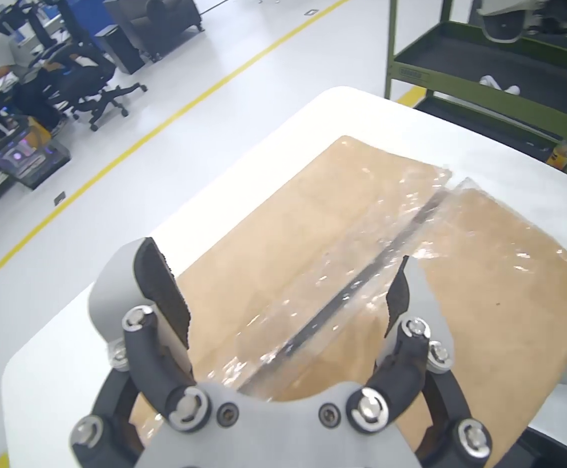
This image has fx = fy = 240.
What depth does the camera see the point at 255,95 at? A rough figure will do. Around 73 in
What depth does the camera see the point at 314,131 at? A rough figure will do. Around 20 in
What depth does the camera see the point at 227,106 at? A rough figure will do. Around 74 in
